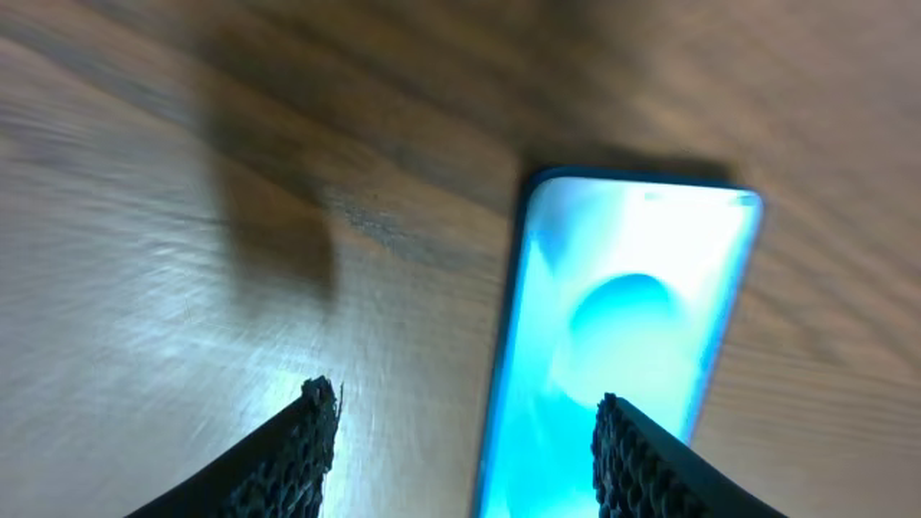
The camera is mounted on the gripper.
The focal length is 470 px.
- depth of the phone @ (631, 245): 13.1 centimeters.
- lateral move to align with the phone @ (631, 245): Right 4.8 centimeters.
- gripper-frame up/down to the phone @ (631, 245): Up 1.8 centimeters.
